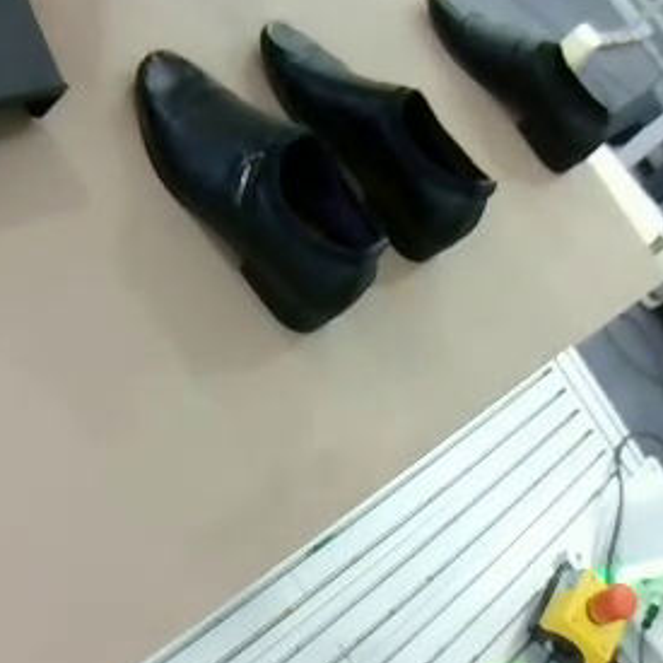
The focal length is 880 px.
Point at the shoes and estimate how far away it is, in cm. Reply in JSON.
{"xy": [256, 184], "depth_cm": 60.8}
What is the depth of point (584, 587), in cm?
82.6
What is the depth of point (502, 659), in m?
0.82
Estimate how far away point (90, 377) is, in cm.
58.1
